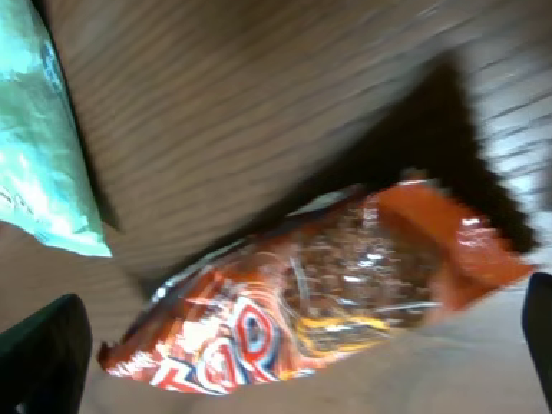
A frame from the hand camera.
Before I do anything, I need to know how wide the packet at (379, 262) is. [cm] A rough figure will do. approx. 4 centimeters
